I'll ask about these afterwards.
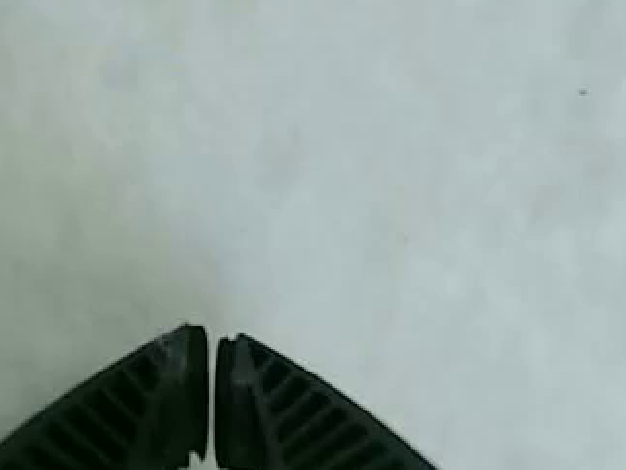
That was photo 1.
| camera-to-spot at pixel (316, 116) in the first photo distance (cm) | 14.6 |
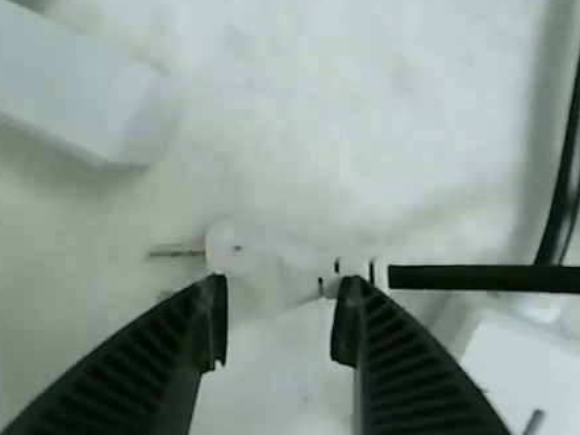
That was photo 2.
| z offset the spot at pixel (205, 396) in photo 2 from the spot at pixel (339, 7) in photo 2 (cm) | 2.6 |
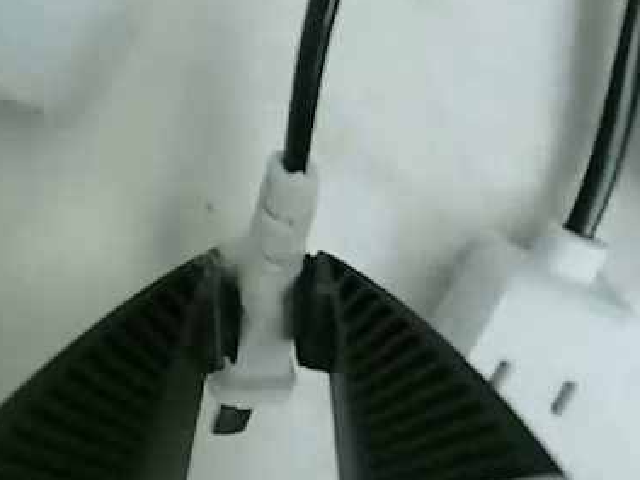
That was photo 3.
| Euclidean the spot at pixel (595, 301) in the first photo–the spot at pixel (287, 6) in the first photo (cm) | 6.9 |
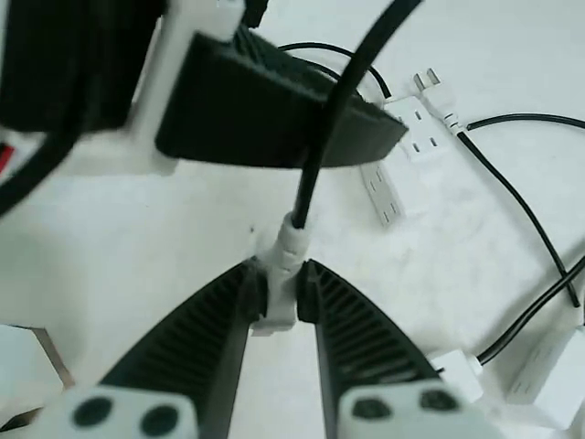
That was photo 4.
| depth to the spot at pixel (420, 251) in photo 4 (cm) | 26.6 |
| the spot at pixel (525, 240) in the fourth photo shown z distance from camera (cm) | 26.4 |
